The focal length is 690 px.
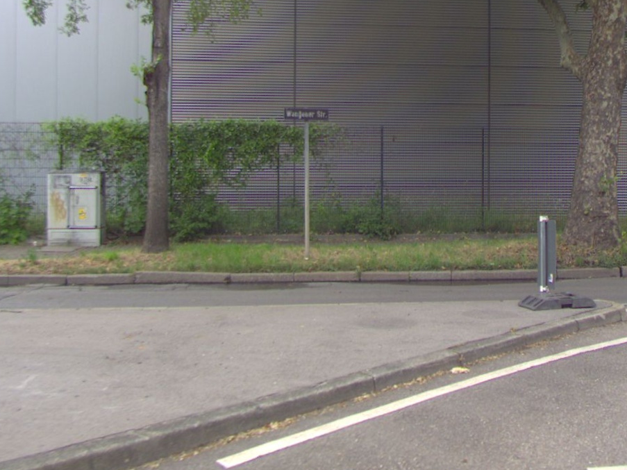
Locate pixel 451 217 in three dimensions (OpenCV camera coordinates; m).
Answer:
(3.48, -0.41, 17.13)

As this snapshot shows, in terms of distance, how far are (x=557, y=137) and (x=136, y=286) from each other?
13.1m

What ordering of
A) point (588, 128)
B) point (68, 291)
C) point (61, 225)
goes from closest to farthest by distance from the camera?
point (68, 291), point (588, 128), point (61, 225)

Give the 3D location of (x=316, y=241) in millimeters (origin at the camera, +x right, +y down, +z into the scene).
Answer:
(73, 115, 14270)

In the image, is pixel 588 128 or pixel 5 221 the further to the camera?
pixel 5 221

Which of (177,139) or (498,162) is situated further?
(498,162)

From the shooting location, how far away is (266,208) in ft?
63.7

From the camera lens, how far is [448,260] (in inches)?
481

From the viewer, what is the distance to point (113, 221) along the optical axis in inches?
664

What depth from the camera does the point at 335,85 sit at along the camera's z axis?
19.2 meters

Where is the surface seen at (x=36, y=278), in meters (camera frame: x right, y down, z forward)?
(-4.52, 0.66, 11.95)

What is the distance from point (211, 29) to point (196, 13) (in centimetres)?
329

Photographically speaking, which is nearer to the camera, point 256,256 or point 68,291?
point 68,291

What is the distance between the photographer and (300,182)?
19.4 m

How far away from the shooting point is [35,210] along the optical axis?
17.5 m

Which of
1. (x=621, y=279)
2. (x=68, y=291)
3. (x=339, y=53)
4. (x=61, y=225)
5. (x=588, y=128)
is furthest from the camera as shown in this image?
(x=339, y=53)

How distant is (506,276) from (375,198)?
5289 millimetres

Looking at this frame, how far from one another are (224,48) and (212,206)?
518cm

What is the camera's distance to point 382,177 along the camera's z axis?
63.6ft

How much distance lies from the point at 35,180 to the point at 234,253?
9.92m

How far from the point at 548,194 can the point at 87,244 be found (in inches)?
483

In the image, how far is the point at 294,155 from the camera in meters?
16.3

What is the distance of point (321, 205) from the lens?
1947 centimetres
